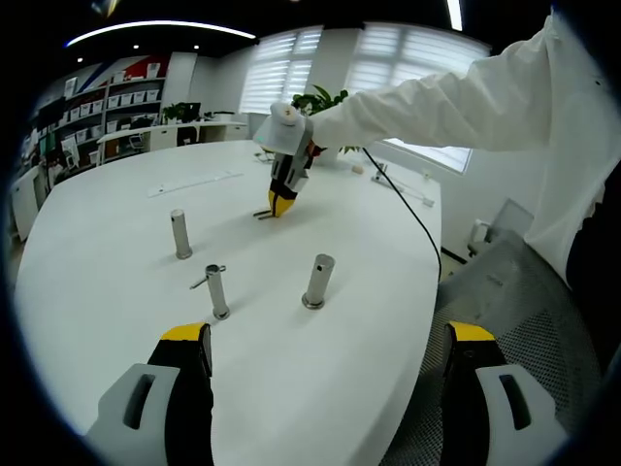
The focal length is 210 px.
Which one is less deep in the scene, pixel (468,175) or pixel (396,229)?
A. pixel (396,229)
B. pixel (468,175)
A
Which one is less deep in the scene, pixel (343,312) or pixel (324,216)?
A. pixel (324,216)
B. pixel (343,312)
B
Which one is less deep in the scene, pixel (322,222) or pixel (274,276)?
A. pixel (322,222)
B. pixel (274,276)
B
